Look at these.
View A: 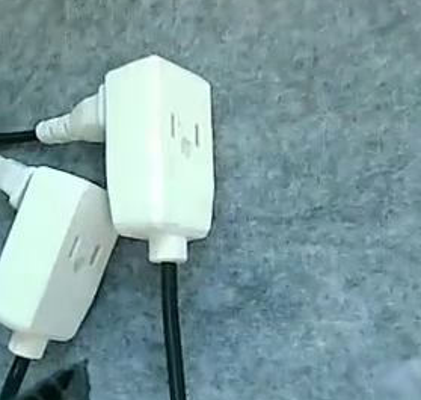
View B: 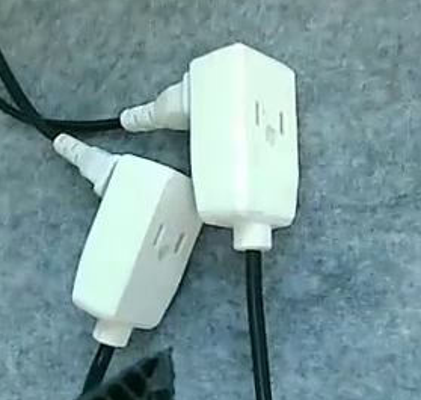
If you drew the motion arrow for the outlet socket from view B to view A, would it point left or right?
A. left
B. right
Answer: A
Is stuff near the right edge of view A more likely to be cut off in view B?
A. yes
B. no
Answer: A
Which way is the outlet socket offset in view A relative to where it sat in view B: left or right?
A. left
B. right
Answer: A
